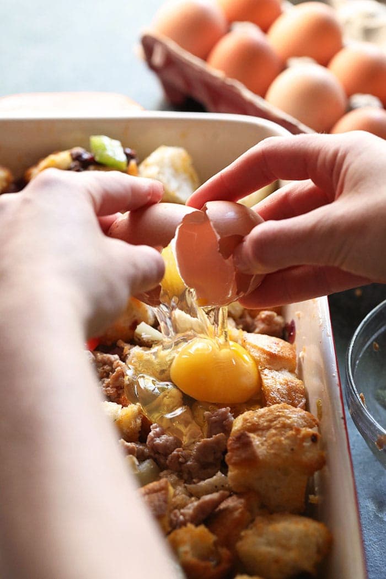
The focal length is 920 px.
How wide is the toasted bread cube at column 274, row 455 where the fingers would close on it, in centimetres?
roughly 4.1 cm
